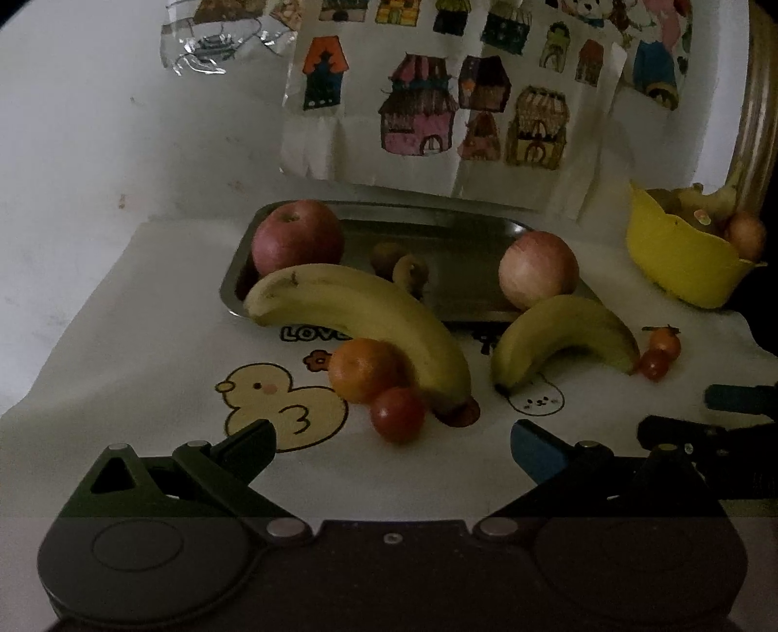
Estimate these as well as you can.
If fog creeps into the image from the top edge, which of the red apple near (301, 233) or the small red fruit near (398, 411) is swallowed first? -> The red apple
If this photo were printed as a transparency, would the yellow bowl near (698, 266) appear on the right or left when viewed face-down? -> Left
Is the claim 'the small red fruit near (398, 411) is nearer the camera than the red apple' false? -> No
